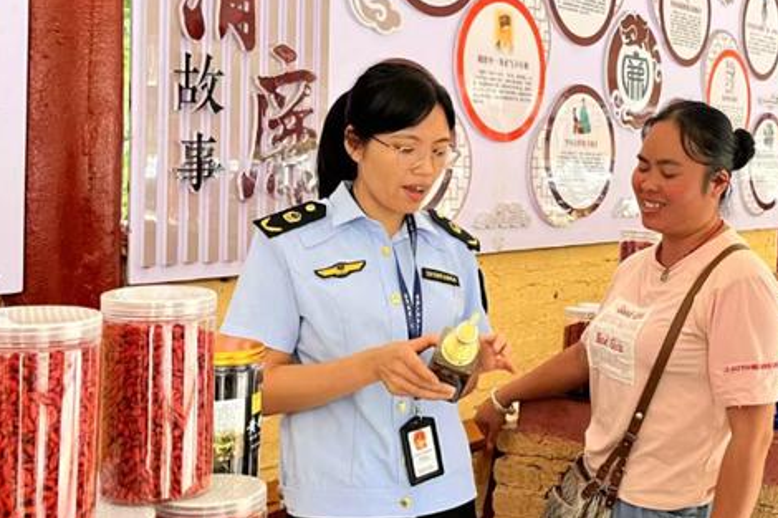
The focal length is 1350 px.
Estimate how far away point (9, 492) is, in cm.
108.8
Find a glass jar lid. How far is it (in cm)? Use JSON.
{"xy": [159, 303], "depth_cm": 117.9}
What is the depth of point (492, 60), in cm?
268.1
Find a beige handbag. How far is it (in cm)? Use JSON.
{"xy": [601, 489], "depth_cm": 186.8}
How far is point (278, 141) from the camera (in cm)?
220.8
